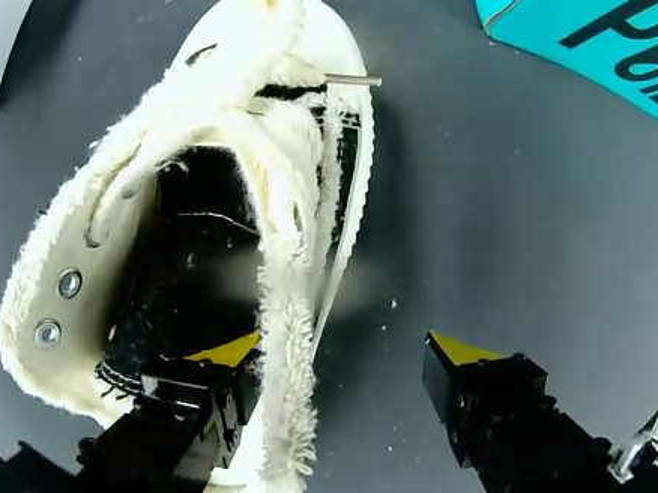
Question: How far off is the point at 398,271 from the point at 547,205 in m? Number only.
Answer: 0.112

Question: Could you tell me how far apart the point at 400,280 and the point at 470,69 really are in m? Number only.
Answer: 0.134

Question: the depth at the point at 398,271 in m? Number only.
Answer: 0.161

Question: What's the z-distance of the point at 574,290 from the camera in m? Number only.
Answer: 0.176

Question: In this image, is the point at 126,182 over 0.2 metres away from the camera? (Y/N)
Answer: N

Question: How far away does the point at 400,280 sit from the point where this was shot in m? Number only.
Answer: 0.162

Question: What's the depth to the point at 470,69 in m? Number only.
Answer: 0.157

